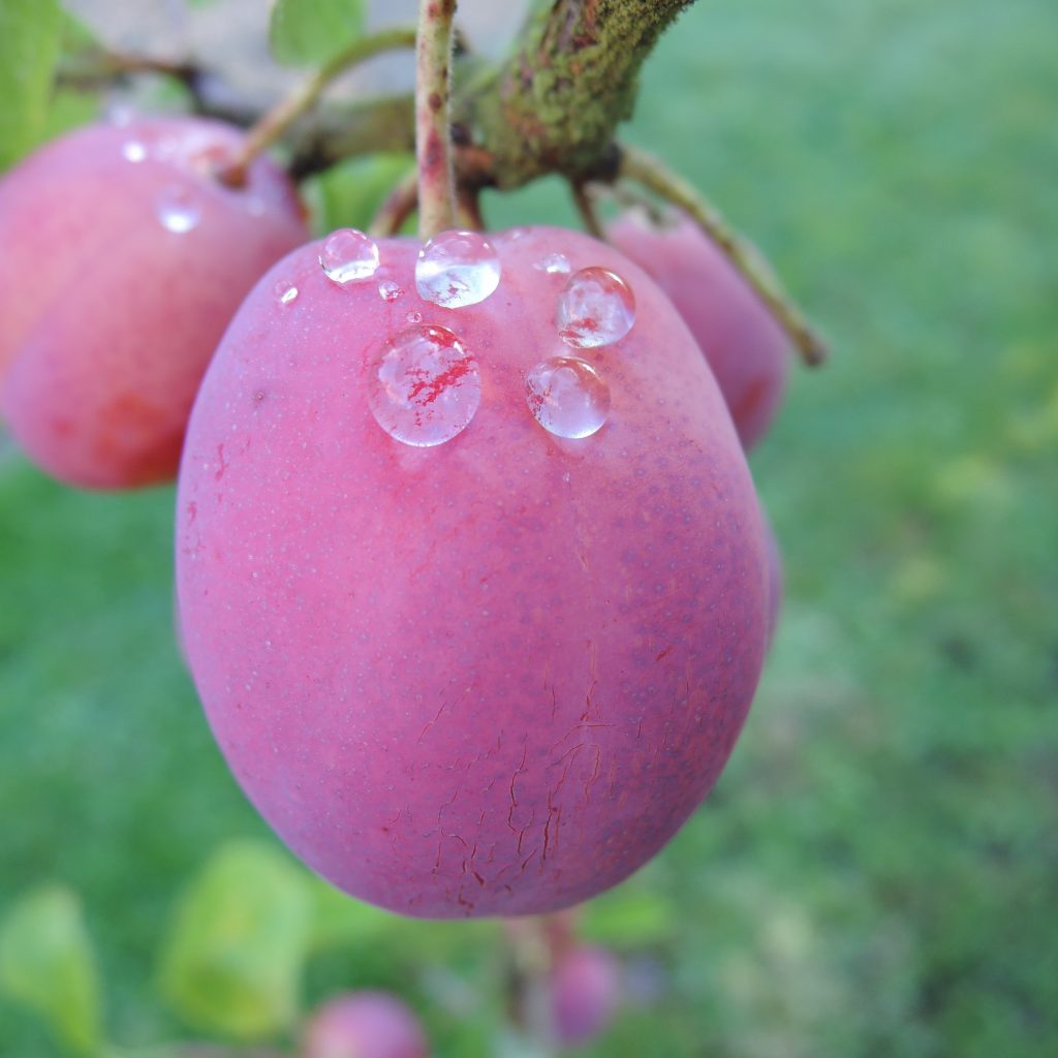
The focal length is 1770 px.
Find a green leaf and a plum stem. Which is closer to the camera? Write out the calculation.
Green leaf: pixel (239, 942), depth: about 27.4 cm
Plum stem: pixel (728, 246), depth: about 16.9 cm
Depths: 16.9 < 27.4
Closer to the camera: plum stem
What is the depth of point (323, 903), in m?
0.295
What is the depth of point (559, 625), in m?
0.136
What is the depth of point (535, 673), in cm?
13.6
